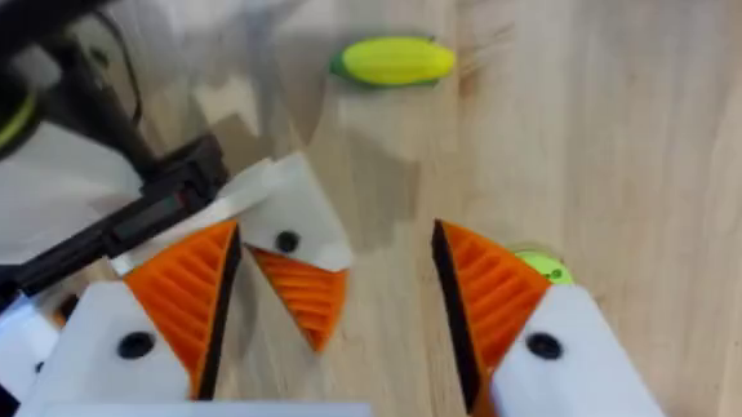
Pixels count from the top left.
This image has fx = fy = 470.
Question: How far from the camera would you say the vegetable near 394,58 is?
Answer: 33.0 centimeters

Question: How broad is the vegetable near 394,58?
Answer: 3.4 centimeters

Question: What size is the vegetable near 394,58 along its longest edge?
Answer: 8.9 centimeters

